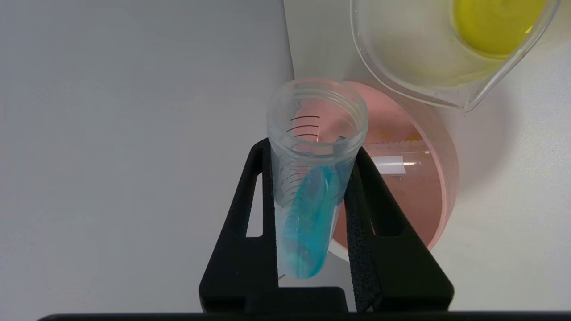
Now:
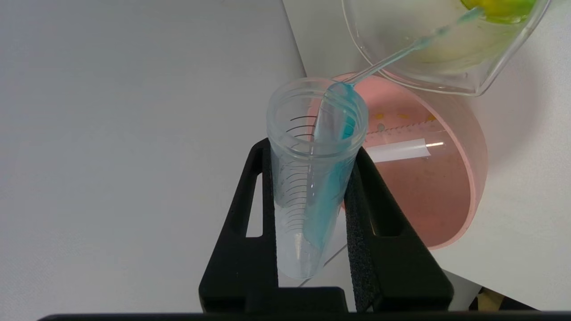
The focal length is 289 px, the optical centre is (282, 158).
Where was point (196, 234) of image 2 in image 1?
[158, 223]
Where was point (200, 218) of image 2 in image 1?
[166, 207]
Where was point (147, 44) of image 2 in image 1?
[141, 17]
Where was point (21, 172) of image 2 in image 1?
out of view
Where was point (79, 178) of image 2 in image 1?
[40, 143]
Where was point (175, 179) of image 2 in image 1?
[146, 161]
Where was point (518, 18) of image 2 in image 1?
[502, 55]
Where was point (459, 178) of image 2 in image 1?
[429, 199]
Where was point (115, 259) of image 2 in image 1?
[64, 237]
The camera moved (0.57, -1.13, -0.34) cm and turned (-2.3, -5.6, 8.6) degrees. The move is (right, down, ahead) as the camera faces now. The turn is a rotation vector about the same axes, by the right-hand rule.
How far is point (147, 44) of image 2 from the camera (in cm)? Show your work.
In image 1: (141, 17)
Lens distortion: small
With the camera's turn undone = (141, 17) rotated by (2.3, 5.6, -8.6) degrees = (153, 29)
Parallax in y = 29 - 44 = -15 px
Pixels from centre = 29 - 158 = -129 px
Depth = (focal length · move down - pixels from centre · move ahead) / parallax = (289 · (-1.13) - (-129) · (-0.34)) / (-15) = (-326.57 - 43.86) / (-15) = -370.43 / (-15) = 24.7 cm
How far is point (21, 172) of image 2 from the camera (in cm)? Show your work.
In image 1: out of view, so can't triangulate
Depth ≈ 21.8 cm
